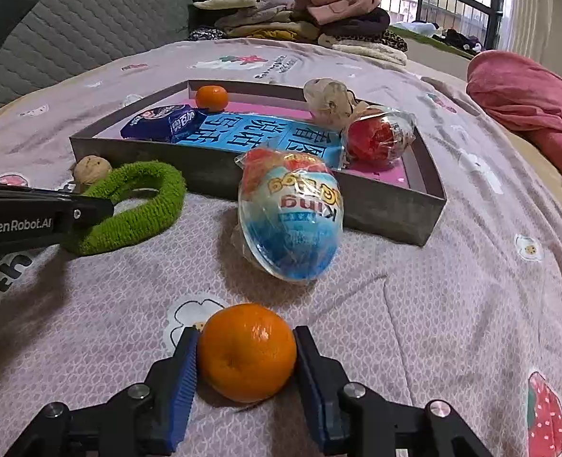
Question: Looking at this photo, what's the depth of the shallow grey tray at (393,207)?
a: 31.1cm
b: 5.1cm
c: 17.0cm
d: 9.3cm
Answer: c

Question: Find the distance between the blue wrapped egg at (291,222) and the camera.
a: 23.2cm
b: 3.2cm
c: 12.0cm
d: 6.2cm
Answer: c

Question: How far is the surface at (210,177) from where the picture was taken?
a: 7.9cm
b: 29.5cm
c: 19.0cm
d: 12.2cm
Answer: c

Question: So how far is the blue wrapped egg at (291,222) from the shallow grey tray at (393,207)?
a: 1.9cm
b: 4.0cm
c: 8.3cm
Answer: c

